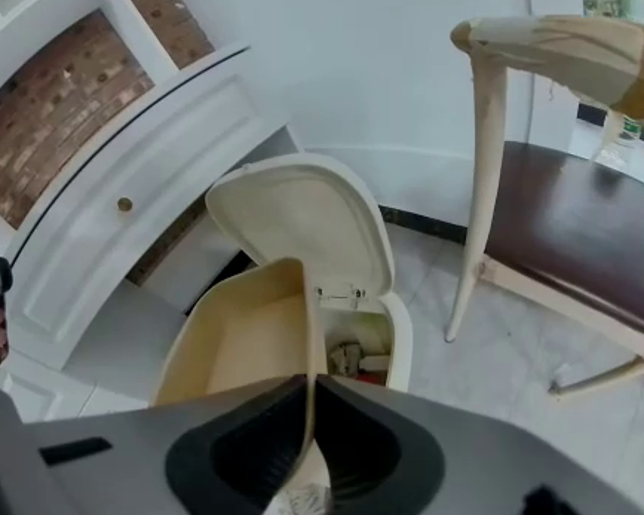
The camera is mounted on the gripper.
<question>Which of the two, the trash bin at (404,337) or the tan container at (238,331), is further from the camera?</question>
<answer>That would be the trash bin.</answer>
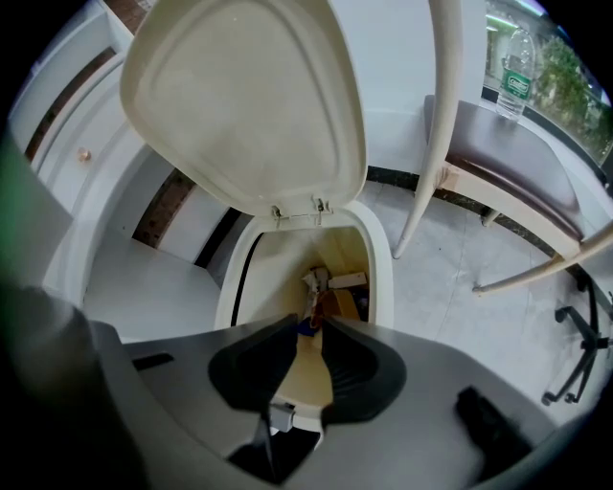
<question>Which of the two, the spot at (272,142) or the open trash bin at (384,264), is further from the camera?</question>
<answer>That would be the open trash bin at (384,264).</answer>
